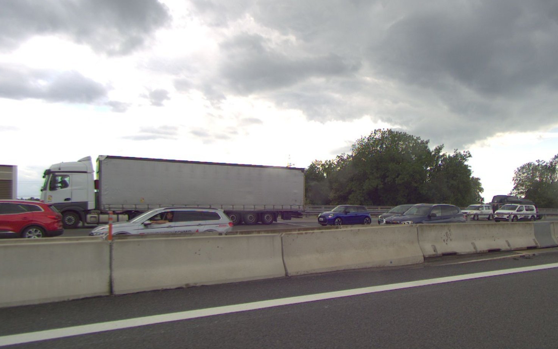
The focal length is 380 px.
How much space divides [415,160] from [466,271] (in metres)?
69.6

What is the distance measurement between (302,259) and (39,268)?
14.8ft

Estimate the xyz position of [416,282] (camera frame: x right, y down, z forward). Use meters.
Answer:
(2.50, 1.89, 6.65)

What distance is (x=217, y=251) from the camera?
6757 mm

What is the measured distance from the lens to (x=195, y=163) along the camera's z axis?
24.0 m

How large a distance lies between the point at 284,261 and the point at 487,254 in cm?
604

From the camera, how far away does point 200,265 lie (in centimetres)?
652

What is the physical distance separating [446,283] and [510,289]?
99cm

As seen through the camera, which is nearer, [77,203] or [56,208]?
[56,208]

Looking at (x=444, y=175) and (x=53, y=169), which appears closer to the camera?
(x=53, y=169)

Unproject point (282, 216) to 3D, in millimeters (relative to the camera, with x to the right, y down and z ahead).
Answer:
(277, 2933, 27064)

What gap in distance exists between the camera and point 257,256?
7.12 meters

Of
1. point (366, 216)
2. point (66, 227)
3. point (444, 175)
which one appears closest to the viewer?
point (66, 227)

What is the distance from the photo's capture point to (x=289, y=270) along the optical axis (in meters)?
7.29

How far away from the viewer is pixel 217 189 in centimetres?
2464

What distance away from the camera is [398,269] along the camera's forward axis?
25.7ft

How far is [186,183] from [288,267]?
17.5m

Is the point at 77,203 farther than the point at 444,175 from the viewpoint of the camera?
No

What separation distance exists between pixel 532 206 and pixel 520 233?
3019 centimetres

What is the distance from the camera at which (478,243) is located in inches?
413

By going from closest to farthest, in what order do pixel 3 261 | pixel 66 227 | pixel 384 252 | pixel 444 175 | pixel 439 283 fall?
pixel 3 261, pixel 439 283, pixel 384 252, pixel 66 227, pixel 444 175

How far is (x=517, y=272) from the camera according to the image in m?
7.69

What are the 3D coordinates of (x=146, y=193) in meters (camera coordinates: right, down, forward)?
(-7.91, 1.09, 22.51)
